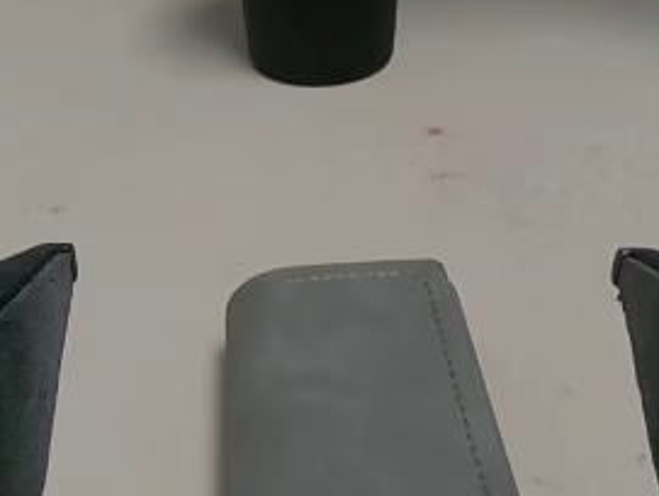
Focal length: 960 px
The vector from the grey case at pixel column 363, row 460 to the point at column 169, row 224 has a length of 13.6 cm.
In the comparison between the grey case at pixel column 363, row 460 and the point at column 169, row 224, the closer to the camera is the grey case at pixel column 363, row 460.
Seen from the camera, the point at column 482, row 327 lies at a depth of 26.2 cm.
